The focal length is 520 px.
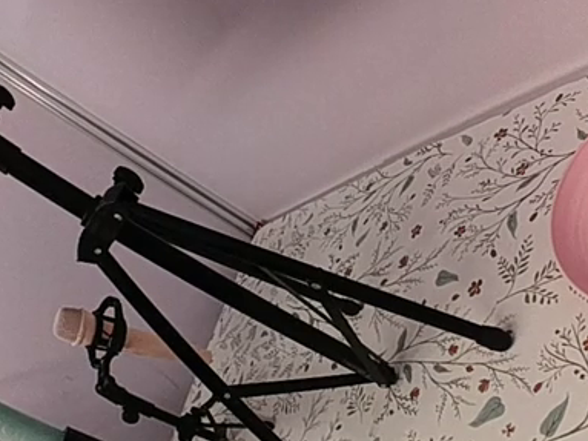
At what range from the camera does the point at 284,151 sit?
2.786 feet

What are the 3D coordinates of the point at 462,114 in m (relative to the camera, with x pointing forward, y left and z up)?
(0.622, -0.208, 0.135)

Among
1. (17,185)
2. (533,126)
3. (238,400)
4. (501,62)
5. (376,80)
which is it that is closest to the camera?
(238,400)

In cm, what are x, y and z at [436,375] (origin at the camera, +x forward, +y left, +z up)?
(42.9, -12.3, -13.5)

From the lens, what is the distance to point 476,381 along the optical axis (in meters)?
0.387

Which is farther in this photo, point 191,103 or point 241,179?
point 241,179

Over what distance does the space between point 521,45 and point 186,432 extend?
0.619m

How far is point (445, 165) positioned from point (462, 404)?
0.310 meters

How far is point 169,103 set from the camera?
0.853 m

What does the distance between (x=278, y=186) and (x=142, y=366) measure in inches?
16.70

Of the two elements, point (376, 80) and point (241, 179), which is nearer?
point (376, 80)

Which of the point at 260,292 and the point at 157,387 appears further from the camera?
the point at 157,387

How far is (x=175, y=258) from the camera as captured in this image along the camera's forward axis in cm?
38.8

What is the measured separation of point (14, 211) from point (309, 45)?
623 mm

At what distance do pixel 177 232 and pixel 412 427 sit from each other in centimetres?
25.5

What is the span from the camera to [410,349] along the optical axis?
1.566ft

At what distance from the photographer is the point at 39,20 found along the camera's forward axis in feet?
2.562

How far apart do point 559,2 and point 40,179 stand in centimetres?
48.8

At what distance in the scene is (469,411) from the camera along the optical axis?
37.7cm

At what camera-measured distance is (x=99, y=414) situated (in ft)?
2.862

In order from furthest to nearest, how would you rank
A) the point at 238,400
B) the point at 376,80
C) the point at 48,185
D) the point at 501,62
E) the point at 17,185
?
the point at 17,185 > the point at 376,80 > the point at 501,62 > the point at 238,400 > the point at 48,185

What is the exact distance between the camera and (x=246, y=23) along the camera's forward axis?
64.2 cm

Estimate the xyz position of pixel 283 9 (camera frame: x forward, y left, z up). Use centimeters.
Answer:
(60.0, 1.7, 25.4)
